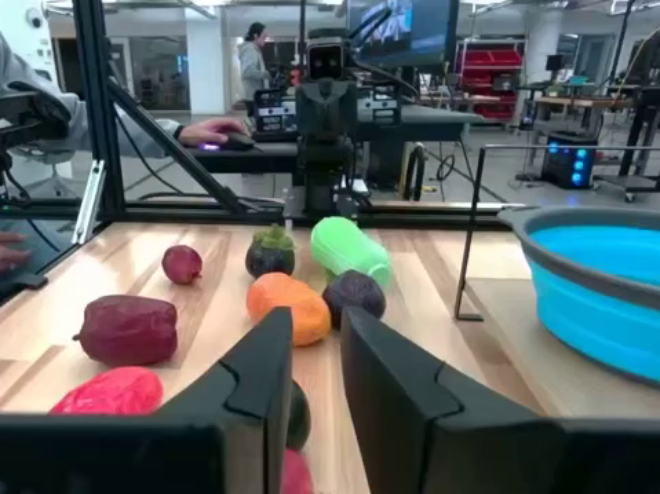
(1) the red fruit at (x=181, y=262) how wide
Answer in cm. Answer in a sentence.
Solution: The red fruit at (x=181, y=262) measures 4.8 cm across.
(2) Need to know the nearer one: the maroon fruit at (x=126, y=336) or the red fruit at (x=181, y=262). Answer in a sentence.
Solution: Of the maroon fruit at (x=126, y=336) and the red fruit at (x=181, y=262), the camera is closer to the maroon fruit.
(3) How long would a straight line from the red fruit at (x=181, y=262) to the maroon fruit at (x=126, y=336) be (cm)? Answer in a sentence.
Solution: Going straight from the red fruit at (x=181, y=262) to the maroon fruit at (x=126, y=336) covers 17.3 cm.
